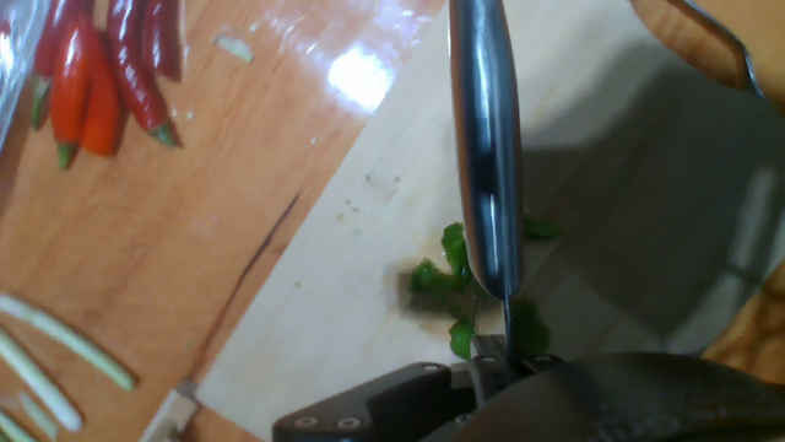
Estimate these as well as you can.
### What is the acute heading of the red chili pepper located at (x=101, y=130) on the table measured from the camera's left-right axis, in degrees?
79

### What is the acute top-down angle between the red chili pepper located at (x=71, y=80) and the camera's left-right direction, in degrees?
76

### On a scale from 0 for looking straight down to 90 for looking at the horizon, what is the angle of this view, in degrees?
12

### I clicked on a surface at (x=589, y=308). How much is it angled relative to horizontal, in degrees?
1

